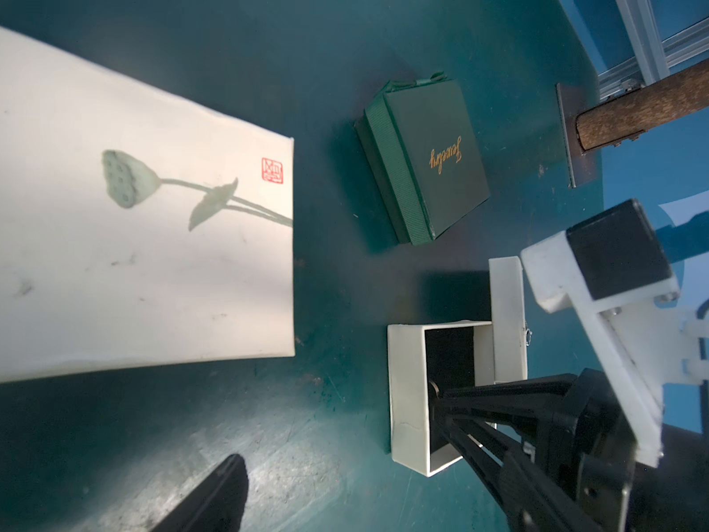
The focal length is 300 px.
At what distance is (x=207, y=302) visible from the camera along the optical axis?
114mm

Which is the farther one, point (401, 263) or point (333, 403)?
point (401, 263)

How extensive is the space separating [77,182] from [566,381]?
0.224 m

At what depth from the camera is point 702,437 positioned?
0.114 metres

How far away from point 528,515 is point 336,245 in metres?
0.143

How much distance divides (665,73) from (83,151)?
0.804 m

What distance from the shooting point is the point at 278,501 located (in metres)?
0.149

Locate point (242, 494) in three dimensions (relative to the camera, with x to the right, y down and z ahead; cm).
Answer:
(-3.2, 6.3, 8.6)

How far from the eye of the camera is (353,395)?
0.180 metres

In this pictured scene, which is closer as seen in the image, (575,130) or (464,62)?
(464,62)

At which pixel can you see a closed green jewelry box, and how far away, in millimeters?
(429, 161), 187 millimeters

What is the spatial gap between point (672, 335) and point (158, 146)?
19.9 centimetres

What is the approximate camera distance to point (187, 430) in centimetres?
13.0

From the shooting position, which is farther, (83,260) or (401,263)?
(401,263)

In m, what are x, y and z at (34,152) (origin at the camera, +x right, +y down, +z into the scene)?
(-0.094, -0.031, 0.097)

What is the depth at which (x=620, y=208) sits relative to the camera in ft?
0.333

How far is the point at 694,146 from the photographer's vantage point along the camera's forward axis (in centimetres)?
46.9

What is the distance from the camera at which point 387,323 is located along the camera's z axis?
0.200 metres
